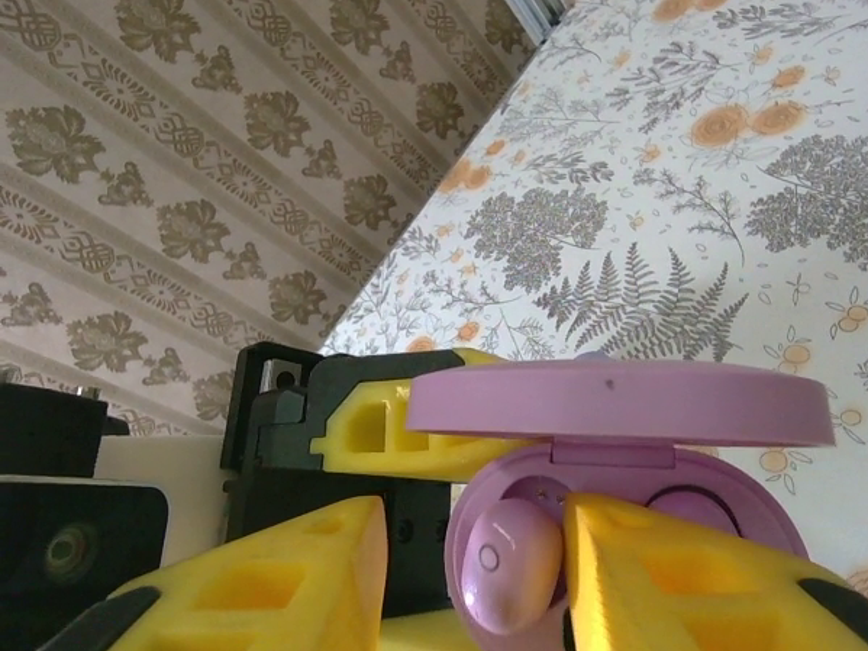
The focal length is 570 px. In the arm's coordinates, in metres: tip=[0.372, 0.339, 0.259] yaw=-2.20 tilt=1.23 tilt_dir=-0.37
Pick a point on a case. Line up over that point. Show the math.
Case: at (623, 402)
Spot straight below the gripper: (475, 522)
Offset right in the image ~ 0.035 m
Offset up in the image ~ 0.002 m
Image right, in the arm's axes = (cos(yaw), sin(yaw)) = (cos(-2.20), sin(-2.20)) = (-0.589, -0.808)
Image up, in the arm's axes = (-sin(yaw), cos(yaw)) = (0.808, -0.589)
Move = offset right * image right + offset up * image up = 0.035 * (-0.589, -0.808) + 0.002 * (0.808, -0.589) = (-0.019, -0.029) m
Target = tip + move = (0.372, 0.339) + (-0.019, -0.029) = (0.353, 0.310) m
Length of the move = sqrt((-0.019)**2 + (-0.029)**2) = 0.035 m
Lined up before moving (within 0.02 m)? 0.035 >= 0.02, so no
